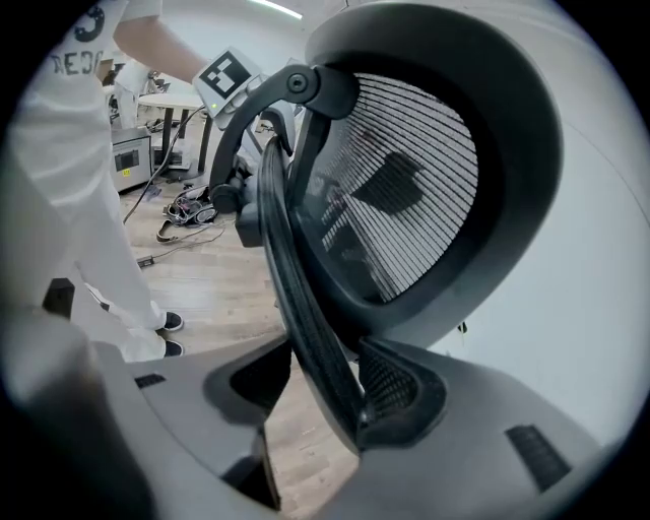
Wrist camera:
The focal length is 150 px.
Pixel (x=261, y=276) sits 113cm from the camera.
Pixel (x=199, y=287) sits 81cm from the camera.
Pixel (x=193, y=238) sits 94cm from the camera.
Pixel (x=298, y=391) sits 80cm from the camera.
Pixel (x=236, y=306) sits 90cm from the camera.
Pixel (x=266, y=279) sits 115cm from the camera.
The distance from the camera to pixel (x=241, y=285) is 99cm.
Measured point to point, pixel (x=298, y=391) and pixel (x=236, y=306) are 70cm apart.
